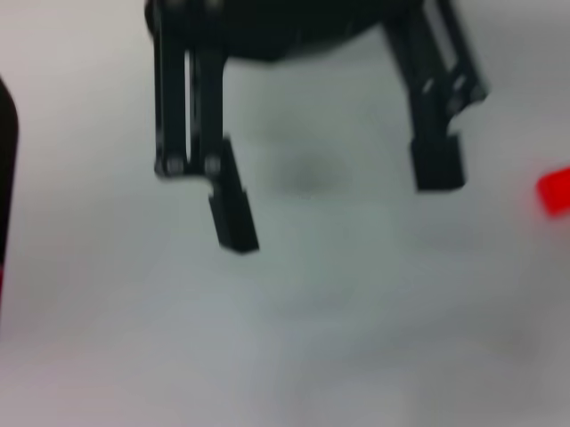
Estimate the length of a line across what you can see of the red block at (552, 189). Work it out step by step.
Actual span ≈ 2.0 cm
Edges: (552, 171), (552, 217)
Apparent span = 217 - 171 = 46 px
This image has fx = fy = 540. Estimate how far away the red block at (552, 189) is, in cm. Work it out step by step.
Depth = focal length * actual span / apparent span = 540 * 2.0 / 46 = 23.5 cm
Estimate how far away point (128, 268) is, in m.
0.236
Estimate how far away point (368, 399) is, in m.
0.217
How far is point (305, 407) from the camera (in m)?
0.217
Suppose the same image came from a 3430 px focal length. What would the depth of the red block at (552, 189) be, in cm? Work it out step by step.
Depth = focal length * actual span / apparent span = 3430 * 2.0 / 46 = 149.1 cm
